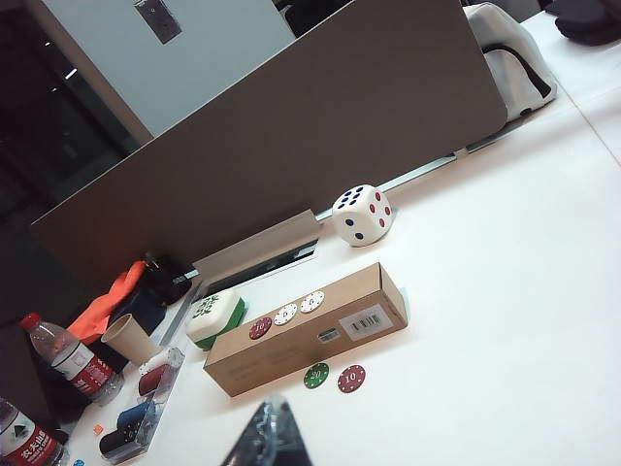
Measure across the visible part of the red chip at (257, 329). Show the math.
Real span ≈ 3.9 cm
Edges: (250, 337), (270, 317)
Span in pixels = sqrt((270 - 250)^2 + (337 - 317)^2) = 28 px
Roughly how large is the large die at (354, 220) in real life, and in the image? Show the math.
Real span ≈ 10.8 cm
Edges: (336, 231), (388, 201)
Span in pixels = sqrt((388 - 336)^2 + (231 - 201)^2) = 60 px
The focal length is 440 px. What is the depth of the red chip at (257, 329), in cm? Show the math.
Distance = focal length * real span / span in pixels = 440 * 3.9 / 28 = 61.3 cm
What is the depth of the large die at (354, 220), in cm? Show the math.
Distance = focal length * real span / span in pixels = 440 * 10.8 / 60 = 79.2 cm
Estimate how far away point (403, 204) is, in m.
0.832
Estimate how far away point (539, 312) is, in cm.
46.4
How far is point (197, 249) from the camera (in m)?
1.109
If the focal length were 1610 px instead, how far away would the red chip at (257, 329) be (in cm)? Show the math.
Distance = focal length * real span / span in pixels = 1610 * 3.9 / 28 = 224.2 cm
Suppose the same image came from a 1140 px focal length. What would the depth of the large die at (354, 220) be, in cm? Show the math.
Distance = focal length * real span / span in pixels = 1140 * 10.8 / 60 = 205.2 cm
